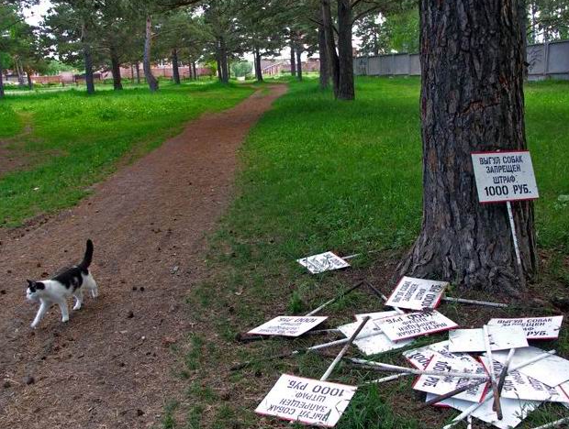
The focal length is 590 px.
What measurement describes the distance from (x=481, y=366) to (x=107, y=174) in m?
9.33

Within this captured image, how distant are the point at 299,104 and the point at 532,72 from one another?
50.5 feet

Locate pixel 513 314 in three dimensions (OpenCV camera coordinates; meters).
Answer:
(1.67, 0.73, 4.27)

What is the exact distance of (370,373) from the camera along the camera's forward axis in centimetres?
370

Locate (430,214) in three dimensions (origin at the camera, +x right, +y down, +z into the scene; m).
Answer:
(1.22, 0.00, 4.88)

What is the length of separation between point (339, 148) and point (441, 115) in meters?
7.14

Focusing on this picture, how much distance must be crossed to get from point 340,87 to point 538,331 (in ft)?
62.3

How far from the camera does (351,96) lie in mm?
21913

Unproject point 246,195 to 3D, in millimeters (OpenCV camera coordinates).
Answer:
(-576, -284, 8851)

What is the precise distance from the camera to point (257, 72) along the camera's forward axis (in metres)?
64.2

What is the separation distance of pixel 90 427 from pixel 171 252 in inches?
128

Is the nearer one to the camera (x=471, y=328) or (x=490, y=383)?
(x=490, y=383)

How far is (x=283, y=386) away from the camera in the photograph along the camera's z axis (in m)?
3.64

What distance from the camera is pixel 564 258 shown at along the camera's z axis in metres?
5.14

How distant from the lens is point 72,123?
20409mm

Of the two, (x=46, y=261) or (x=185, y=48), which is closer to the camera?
(x=46, y=261)

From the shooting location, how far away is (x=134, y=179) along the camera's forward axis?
11.0m

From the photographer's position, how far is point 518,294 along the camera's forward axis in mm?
4476

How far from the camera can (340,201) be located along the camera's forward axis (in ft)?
24.7

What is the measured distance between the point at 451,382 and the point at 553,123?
35.9 ft

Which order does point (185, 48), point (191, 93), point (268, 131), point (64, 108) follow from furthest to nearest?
point (185, 48) → point (191, 93) → point (64, 108) → point (268, 131)

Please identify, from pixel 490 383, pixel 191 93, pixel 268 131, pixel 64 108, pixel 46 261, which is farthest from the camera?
pixel 191 93

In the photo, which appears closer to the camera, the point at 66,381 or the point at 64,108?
the point at 66,381
